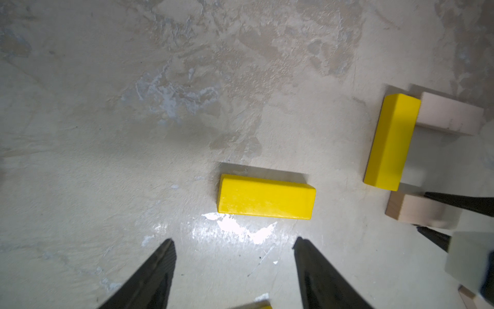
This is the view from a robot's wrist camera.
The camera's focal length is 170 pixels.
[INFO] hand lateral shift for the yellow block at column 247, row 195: 6 millimeters right
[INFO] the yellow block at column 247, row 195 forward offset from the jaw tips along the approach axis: 58 millimeters
